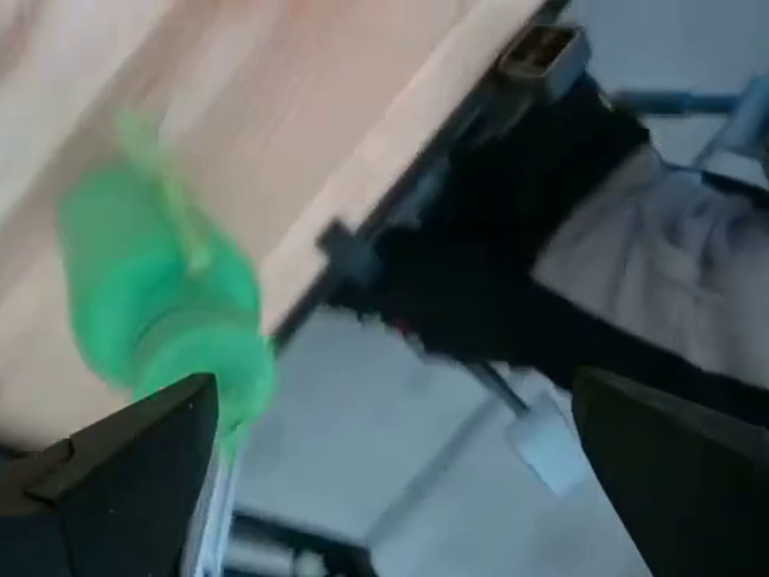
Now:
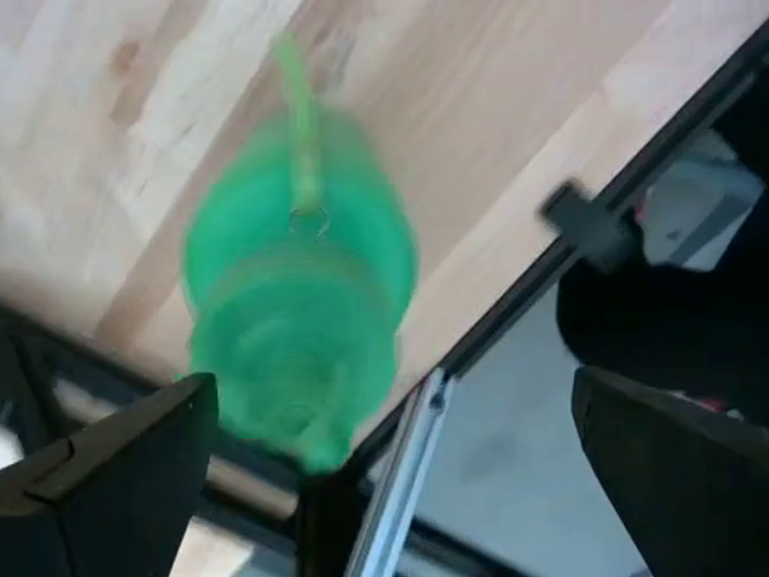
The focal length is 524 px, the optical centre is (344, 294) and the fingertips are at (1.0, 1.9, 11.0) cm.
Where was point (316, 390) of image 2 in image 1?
[235, 397]
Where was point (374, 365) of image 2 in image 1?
[263, 377]
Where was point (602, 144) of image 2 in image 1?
[356, 191]
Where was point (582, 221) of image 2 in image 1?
[347, 249]
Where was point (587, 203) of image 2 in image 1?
[351, 237]
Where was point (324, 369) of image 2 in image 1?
[238, 383]
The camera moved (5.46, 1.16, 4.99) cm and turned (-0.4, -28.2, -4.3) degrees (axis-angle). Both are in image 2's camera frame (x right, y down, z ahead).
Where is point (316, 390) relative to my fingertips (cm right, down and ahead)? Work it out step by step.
Match in image 1: (235, 397)
Lens distortion: small
Without the rotation = (235, 397) rotated by (0.4, 28.2, 4.3) degrees = (491, 396)
Shift in x = 491 − 316 = 175 px
Pixels from centre = 491 − 344 = 147 px
Depth = (focal length × move right − pixels from centre × move ahead) / shift = (524 × 5.46 − 147 × 4.99) / 175 = (2861.04 − 733.53) / 175 = 2127.51 / 175 = 12.2 cm
Right of the camera = (x − centre x) × depth / focal length = (316 − 344) × 12.2 / 524 = -0.7 cm
Down from the camera = (y − centre y) × depth / focal length = (390 − 294) × 12.2 / 524 = 2.2 cm
Offset = (right, down, depth) − fingertips = (-0.7, 2.2, 12.2) − (1.0, 1.9, 11.0) = (-1.7, 0.3, 1.2) cm
Would the fingertips close on that exact spot? maybe
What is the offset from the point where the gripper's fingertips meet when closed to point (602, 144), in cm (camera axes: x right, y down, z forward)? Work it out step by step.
Match in image 1: (356, 191)
Lens distortion: small
Without the rotation = (356, 191) rotated by (0.4, 28.2, 4.3) degrees = (650, 183)
Shift in x = 650 − 602 = 48 px
Pixels from centre = 650 − 344 = 306 px
Depth = (focal length × move right − pixels from centre × move ahead) / shift = (524 × 5.46 − 306 × 4.99) / 48 = (2861.04 − 1526.94) / 48 = 1334.1 / 48 = 27.8 cm
Right of the camera ≈ 13.8 cm
Down from the camera ≈ -8.1 cm
Offset = (right, down, depth) − fingertips = (13.8, -8.1, 27.8) − (1.0, 1.9, 11.0) = (12.8, -10.0, 16.8) cm
Would the fingertips close on that exact spot? no
